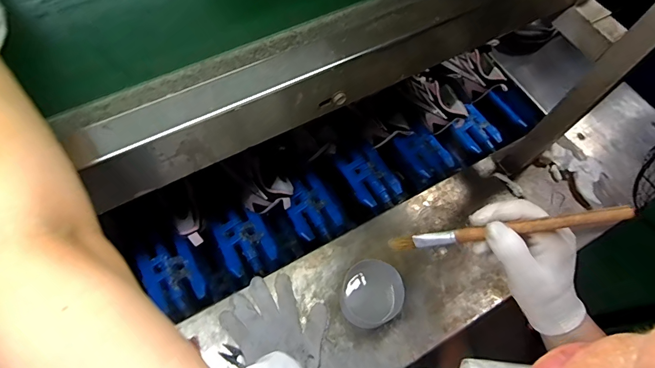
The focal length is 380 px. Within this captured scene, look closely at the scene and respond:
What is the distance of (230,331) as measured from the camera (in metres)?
0.61

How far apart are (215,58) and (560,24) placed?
524 mm

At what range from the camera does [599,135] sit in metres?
0.83

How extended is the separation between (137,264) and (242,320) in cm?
22.6

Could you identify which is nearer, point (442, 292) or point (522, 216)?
point (522, 216)

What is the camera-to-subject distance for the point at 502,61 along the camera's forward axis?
0.96 metres

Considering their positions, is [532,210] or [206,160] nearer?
[532,210]

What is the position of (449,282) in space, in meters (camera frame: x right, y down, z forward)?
(0.221, 0.178, 0.691)

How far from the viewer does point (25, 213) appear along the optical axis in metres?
0.21

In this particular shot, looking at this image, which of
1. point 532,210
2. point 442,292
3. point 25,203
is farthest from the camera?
point 442,292

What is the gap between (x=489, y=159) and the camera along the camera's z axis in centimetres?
79.0

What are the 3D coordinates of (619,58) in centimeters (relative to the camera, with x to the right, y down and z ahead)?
(40.5, -17.4, 53.1)

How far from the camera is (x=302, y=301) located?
64.7 centimetres

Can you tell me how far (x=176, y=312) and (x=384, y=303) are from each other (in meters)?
0.37

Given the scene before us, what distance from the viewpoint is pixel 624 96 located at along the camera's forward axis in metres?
0.88

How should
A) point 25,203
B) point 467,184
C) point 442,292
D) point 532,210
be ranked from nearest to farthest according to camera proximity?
point 25,203 < point 532,210 < point 442,292 < point 467,184

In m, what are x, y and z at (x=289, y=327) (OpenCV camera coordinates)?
(-0.061, 0.233, 0.621)

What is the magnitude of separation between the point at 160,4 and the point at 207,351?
1.631 feet

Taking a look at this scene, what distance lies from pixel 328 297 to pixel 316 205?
18.7 centimetres

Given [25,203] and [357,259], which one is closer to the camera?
[25,203]

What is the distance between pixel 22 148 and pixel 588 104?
2.321ft

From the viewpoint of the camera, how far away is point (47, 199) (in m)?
0.22

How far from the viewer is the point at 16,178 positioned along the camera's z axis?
217 millimetres
